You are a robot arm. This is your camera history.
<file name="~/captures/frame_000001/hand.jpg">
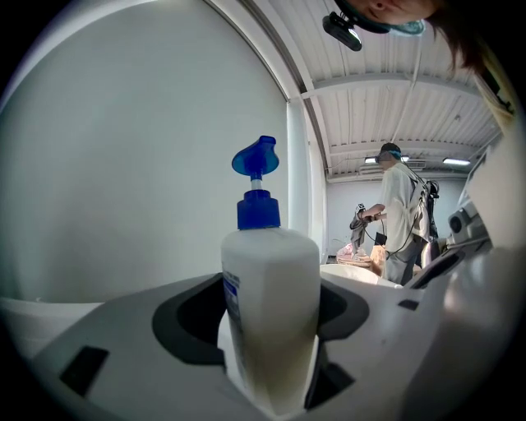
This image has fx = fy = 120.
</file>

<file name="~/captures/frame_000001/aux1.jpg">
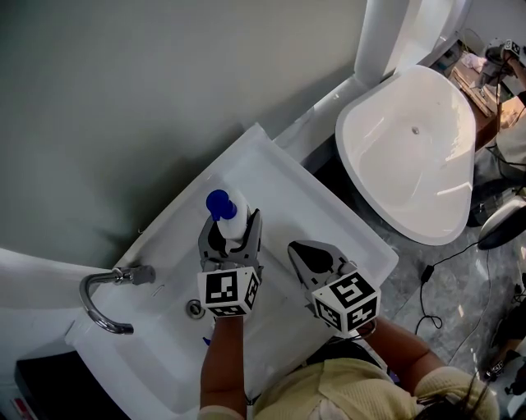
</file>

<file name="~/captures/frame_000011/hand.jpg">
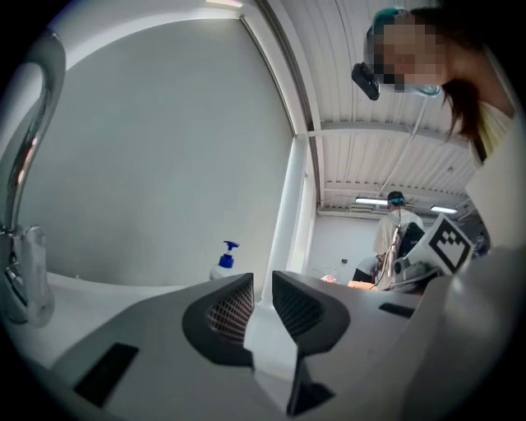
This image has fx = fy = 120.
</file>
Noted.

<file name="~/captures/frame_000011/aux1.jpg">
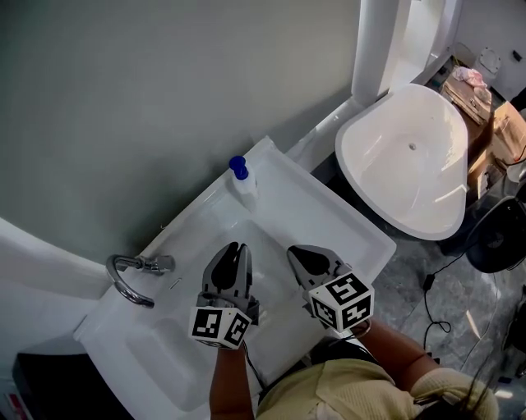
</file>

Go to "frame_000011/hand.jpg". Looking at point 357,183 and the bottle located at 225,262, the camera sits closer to the bottle located at 225,262.
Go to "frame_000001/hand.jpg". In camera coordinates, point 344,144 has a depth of 2.471 meters.
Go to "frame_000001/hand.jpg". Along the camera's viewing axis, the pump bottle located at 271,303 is 0.068 meters out.
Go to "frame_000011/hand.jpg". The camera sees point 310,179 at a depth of 2.492 meters.
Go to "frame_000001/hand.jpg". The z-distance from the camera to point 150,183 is 0.234 meters.
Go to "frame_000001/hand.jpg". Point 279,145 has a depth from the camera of 0.969 meters.
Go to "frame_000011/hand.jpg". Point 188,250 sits 0.405 meters from the camera.
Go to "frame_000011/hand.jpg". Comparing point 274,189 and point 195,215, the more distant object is point 274,189.
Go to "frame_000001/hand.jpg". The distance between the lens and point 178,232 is 0.295 meters.
